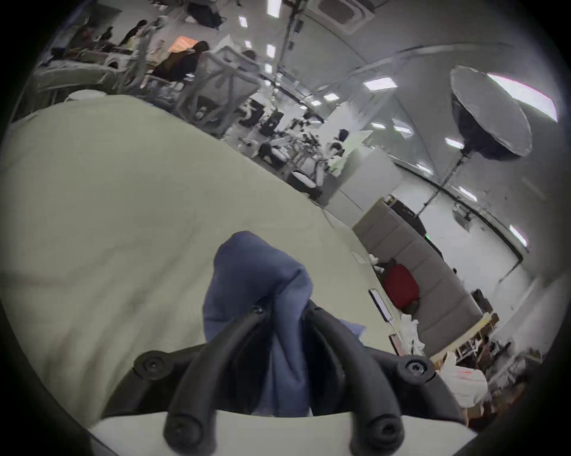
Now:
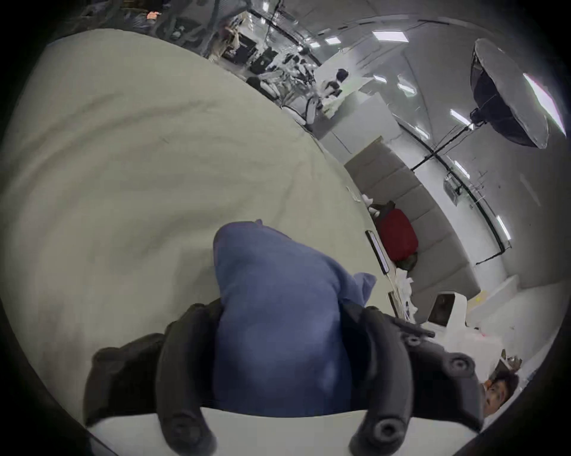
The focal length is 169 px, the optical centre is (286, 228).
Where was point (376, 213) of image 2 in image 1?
[381, 270]
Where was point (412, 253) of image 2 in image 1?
[415, 299]
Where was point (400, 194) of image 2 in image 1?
[400, 250]
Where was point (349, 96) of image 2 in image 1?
[352, 153]
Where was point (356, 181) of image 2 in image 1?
[363, 242]
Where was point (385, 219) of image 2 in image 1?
[388, 275]
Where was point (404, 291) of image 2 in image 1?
[409, 332]
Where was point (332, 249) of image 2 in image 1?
[335, 311]
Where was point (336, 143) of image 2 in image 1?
[346, 201]
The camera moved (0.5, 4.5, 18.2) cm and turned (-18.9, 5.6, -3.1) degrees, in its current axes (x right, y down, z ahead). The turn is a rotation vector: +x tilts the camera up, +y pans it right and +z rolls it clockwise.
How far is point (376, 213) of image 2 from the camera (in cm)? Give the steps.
In image 1: (381, 270)
Lens distortion: too large to triangulate
Depth by eye ~ 72.6 cm
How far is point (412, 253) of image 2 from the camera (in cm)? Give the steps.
In image 1: (415, 299)
Lens distortion: too large to triangulate
Depth by eye ~ 61.8 cm
